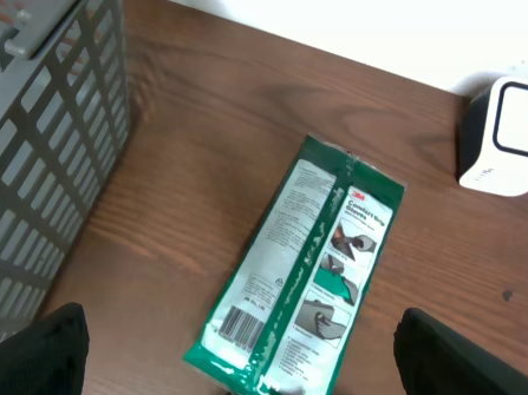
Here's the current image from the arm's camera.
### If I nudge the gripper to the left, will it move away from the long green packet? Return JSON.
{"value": true}

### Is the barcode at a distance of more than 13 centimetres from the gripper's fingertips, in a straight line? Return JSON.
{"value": true}

